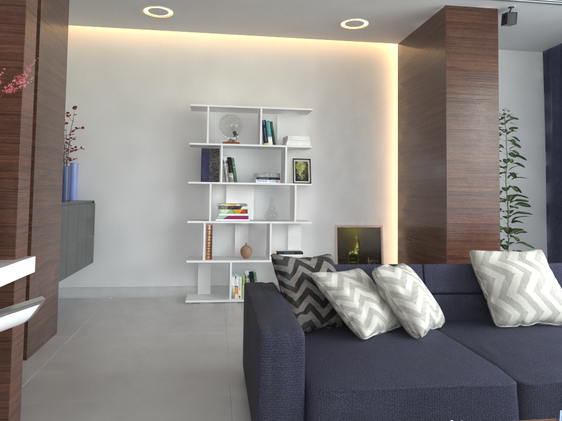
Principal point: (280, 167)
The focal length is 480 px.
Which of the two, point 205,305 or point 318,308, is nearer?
point 318,308

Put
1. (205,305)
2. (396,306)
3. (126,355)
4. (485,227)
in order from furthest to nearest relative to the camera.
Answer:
(205,305)
(485,227)
(126,355)
(396,306)

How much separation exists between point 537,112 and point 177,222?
154 inches

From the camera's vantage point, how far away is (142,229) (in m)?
4.65

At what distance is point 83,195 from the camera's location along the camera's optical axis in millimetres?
4598

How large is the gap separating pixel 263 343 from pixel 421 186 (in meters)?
2.90

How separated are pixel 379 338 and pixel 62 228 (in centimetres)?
250

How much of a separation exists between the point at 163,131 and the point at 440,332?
320 centimetres

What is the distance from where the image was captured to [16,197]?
1735 mm

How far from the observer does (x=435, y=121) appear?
407 centimetres

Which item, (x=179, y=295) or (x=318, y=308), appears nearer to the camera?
(x=318, y=308)

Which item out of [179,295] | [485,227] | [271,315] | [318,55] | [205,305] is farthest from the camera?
[318,55]

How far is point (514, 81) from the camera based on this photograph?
512 centimetres

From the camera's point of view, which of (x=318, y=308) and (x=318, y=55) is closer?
(x=318, y=308)

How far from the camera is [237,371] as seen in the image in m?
2.74

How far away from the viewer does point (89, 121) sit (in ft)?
15.2

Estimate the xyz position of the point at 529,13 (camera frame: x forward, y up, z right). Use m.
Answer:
(4.10, 1.30, 2.10)

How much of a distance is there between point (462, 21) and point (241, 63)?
209 centimetres

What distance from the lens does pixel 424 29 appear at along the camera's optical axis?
4325 mm

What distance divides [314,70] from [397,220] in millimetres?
1761

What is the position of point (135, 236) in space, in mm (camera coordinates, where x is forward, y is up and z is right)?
(4642, -664, -1390)

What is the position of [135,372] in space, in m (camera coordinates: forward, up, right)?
(2.70, -1.14, -0.81)

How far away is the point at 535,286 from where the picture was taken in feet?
8.53
